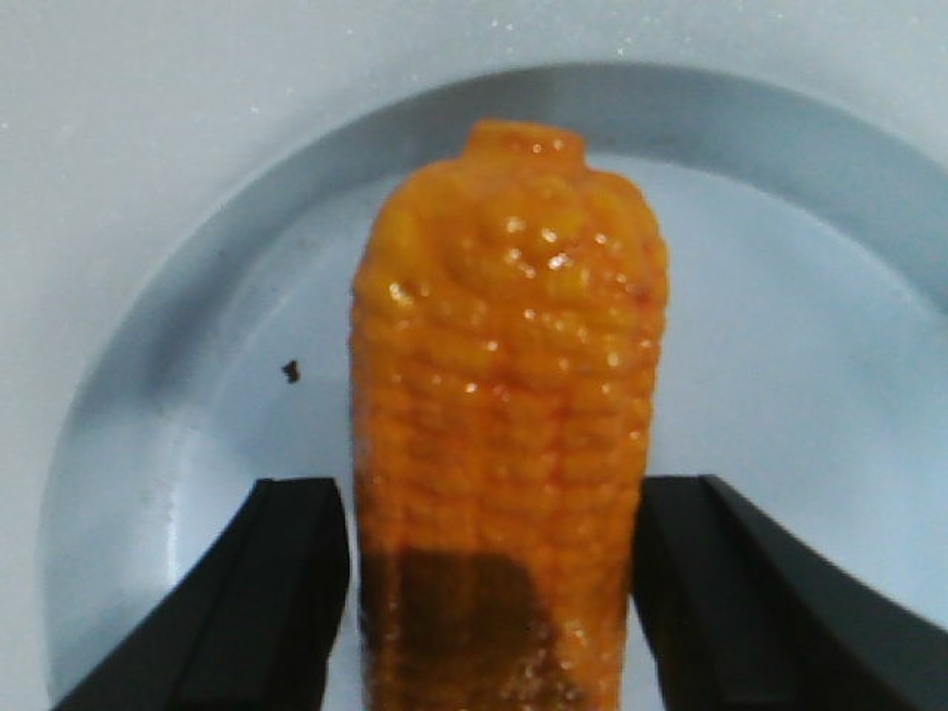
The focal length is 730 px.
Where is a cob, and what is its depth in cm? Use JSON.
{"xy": [511, 282], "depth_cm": 8.8}
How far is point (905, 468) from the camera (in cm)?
13.4
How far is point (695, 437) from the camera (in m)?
0.13
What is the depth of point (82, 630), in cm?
13.0
